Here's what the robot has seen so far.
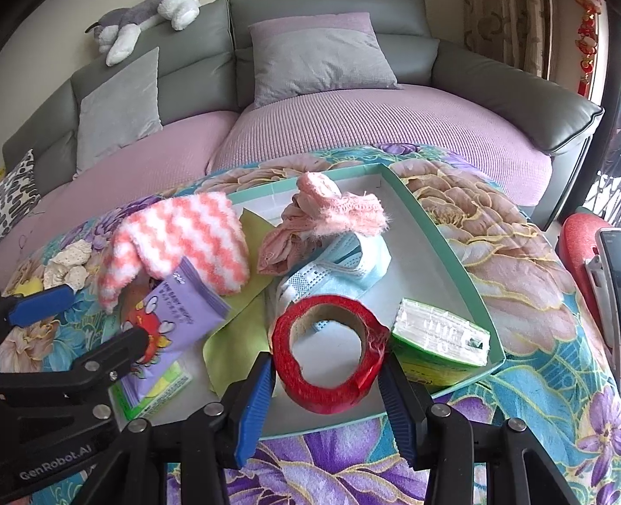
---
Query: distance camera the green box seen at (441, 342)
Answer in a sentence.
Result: The distance from the camera to the green box seen at (441, 342) is 0.100 m.
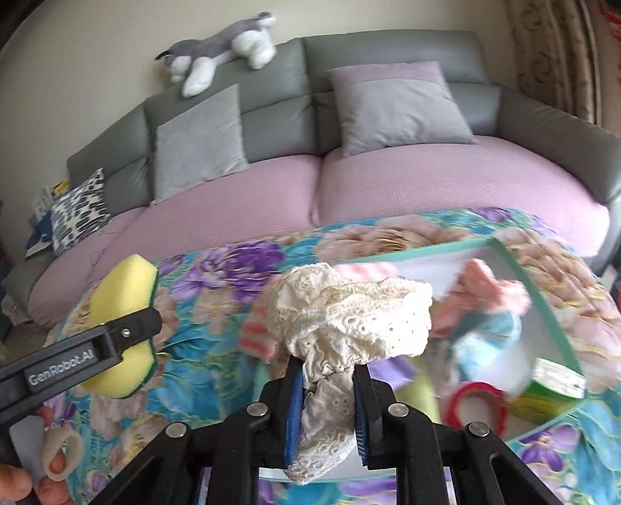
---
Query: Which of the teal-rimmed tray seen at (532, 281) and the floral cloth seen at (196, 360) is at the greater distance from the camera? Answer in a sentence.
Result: Comparing how far the teal-rimmed tray seen at (532, 281) and the floral cloth seen at (196, 360) are from the camera, the farther is the floral cloth.
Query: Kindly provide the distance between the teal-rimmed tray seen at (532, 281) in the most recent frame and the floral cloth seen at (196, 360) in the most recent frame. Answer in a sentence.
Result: From the teal-rimmed tray seen at (532, 281) in the most recent frame to the floral cloth seen at (196, 360) in the most recent frame it is 0.397 m.
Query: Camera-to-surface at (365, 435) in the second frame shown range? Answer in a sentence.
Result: The range from the camera to the surface at (365, 435) in the second frame shown is 0.064 m.
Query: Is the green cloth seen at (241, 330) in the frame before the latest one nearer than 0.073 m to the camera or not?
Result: No.
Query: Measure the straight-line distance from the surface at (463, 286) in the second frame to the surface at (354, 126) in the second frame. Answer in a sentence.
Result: distance from the surface at (463, 286) in the second frame to the surface at (354, 126) in the second frame is roughly 0.655 m
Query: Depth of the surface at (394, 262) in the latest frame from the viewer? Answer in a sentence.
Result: The surface at (394, 262) in the latest frame sits 0.309 m from the camera.
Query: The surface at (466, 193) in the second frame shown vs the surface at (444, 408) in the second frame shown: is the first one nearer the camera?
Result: No.
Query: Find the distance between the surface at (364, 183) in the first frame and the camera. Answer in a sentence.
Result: Relative to the camera, the surface at (364, 183) in the first frame sits at a depth of 0.283 m.
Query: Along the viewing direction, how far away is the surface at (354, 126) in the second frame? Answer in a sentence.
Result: The distance between the lens and the surface at (354, 126) in the second frame is 0.719 m.
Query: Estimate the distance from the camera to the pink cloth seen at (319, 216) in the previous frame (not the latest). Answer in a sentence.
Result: Relative to the camera, the pink cloth seen at (319, 216) in the previous frame (not the latest) sits at a depth of 0.141 m.
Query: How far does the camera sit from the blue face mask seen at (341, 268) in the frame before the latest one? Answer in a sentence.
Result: The blue face mask seen at (341, 268) in the frame before the latest one lies at roughly 0.157 m from the camera.
